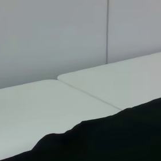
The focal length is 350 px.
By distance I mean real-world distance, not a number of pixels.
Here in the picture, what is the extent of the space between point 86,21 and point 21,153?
0.51 metres

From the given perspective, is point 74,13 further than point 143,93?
Yes

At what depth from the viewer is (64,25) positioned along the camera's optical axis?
0.87 meters

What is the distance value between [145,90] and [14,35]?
0.32 meters

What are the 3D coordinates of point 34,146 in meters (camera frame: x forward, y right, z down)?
(0.498, -0.066, 0.096)

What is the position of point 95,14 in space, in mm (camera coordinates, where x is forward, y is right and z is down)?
(911, 38, -170)

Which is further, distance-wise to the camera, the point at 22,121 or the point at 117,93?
the point at 117,93

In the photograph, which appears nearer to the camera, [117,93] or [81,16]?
[117,93]

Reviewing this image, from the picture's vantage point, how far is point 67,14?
86.8cm

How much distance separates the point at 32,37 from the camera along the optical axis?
83.6 centimetres

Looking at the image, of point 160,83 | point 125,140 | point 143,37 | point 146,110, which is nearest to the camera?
point 125,140

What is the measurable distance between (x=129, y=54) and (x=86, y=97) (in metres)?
0.34

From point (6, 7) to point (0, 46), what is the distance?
0.290 feet

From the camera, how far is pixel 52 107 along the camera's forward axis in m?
0.66

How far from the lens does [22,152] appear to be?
490 mm

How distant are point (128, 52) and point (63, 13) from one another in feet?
0.79

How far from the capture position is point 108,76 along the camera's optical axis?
2.730 feet

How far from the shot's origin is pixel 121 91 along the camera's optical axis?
2.398 ft

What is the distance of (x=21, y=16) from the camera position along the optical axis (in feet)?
2.65

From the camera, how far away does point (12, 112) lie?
2.082 feet

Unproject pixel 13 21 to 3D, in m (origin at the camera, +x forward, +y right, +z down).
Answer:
(0.802, -0.155, -0.137)

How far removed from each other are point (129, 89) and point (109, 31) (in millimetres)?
256

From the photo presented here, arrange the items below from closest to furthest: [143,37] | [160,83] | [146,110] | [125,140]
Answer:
[125,140]
[146,110]
[160,83]
[143,37]
